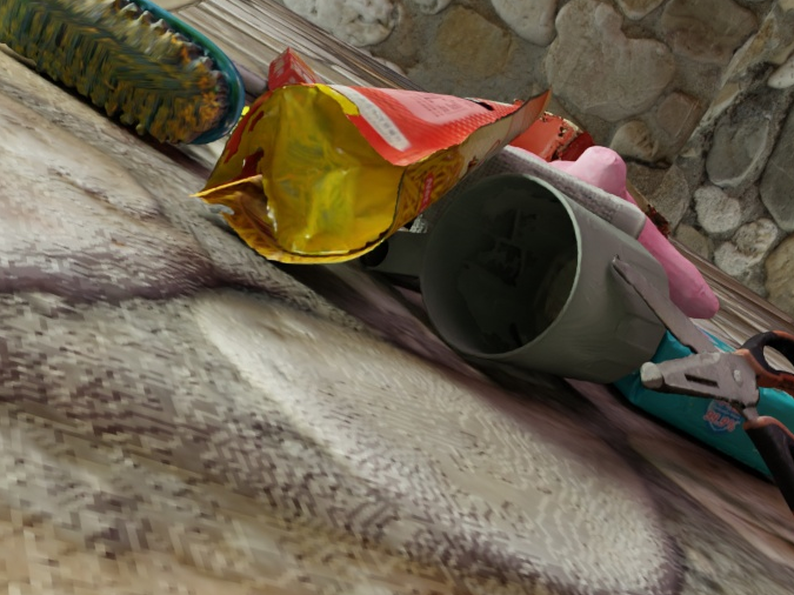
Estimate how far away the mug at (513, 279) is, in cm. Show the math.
Edge pixels: (432, 226), (657, 362)
Physical size ≈ 12.8 cm
Size in the image = √((657 - 432)² + (362 - 226)²) = 263 px
Focal length ≈ 1080 px
Depth = focal length · physical size / size in the image = 1080 · 12.8 / 263 = 52.6 cm
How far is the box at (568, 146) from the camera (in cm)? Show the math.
Edge pixels: (513, 140), (671, 233)
Physical size ≈ 14.9 cm
Size in the image = √((671 - 513)² + (233 - 140)²) = 183 px
Depth = focal length · physical size / size in the image = 1080 · 14.9 / 183 = 87.9 cm
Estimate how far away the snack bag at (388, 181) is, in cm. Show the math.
Edge pixels: (195, 195), (547, 97)
Physical size ≈ 17.5 cm
Size in the image = √((547 - 195)² + (195 - 97)²) = 365 px
Depth = focal length · physical size / size in the image = 1080 · 17.5 / 365 = 51.8 cm
